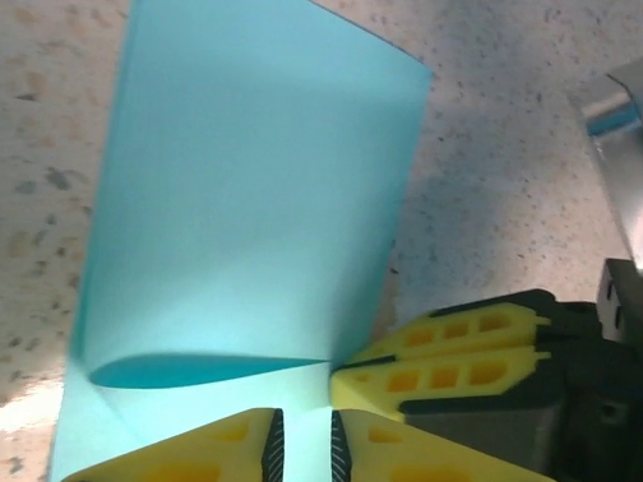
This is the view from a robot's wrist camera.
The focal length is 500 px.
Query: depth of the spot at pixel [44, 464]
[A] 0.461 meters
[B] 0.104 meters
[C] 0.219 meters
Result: B
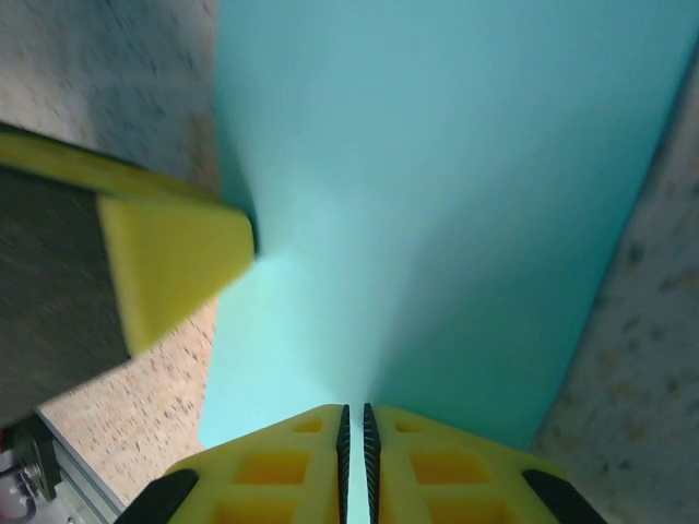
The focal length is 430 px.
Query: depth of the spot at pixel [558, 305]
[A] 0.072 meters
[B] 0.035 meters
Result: A
